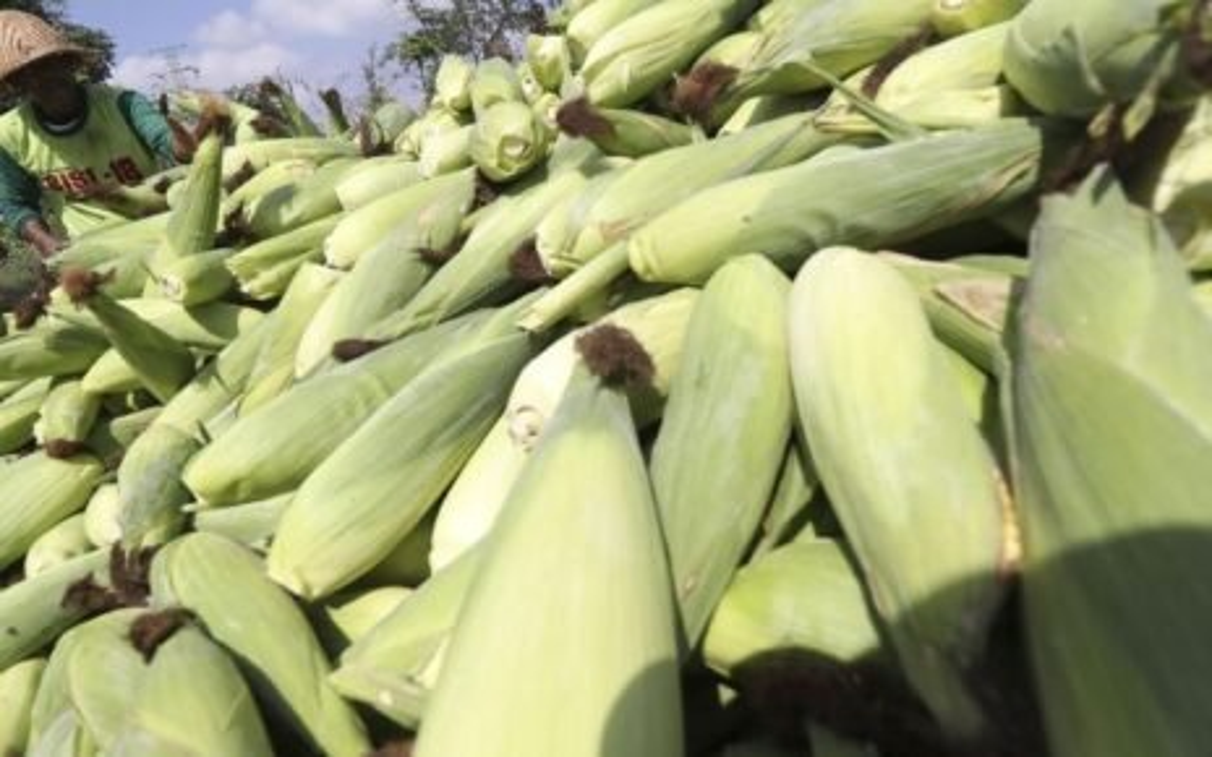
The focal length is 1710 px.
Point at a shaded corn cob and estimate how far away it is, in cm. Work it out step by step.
Pixel: (902, 468)
Opposite edges: (834, 249), (975, 734)
Apparent size = √((975 − 834)² + (734 − 249)²) = 505 px
Physical size ≈ 22.0 cm
Depth = focal length × physical size / apparent size = 1710 × 22.0 / 505 = 74.5 cm
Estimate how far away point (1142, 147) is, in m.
0.821
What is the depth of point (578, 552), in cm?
74.8
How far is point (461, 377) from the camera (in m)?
0.976
